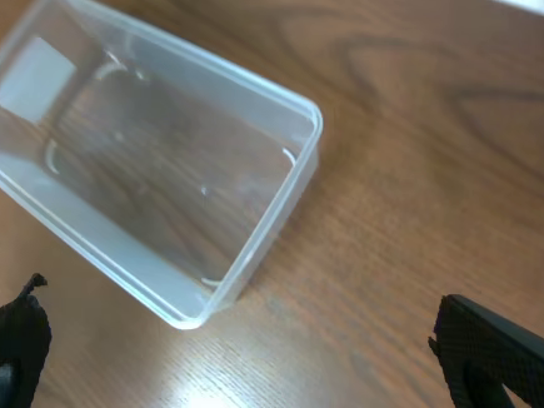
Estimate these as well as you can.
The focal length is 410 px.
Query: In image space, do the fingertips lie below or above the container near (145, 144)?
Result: Below.
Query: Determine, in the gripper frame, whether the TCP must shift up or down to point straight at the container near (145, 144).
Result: Down.
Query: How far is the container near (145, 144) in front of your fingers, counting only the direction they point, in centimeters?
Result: 34.0 centimeters.
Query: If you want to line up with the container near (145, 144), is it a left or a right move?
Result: Left.
